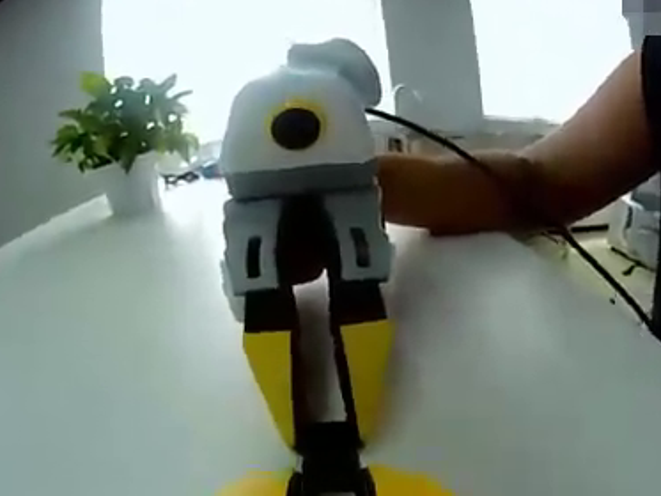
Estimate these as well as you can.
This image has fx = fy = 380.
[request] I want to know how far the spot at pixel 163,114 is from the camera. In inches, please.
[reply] ~30.6 in
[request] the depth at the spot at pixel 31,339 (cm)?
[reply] ~25.1 cm
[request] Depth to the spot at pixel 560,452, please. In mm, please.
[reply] ~113 mm
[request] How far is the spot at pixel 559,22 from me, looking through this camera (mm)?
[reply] ~2073 mm
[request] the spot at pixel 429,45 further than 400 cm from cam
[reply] no
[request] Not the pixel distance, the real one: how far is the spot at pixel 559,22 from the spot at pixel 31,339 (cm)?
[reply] ~326.0 cm
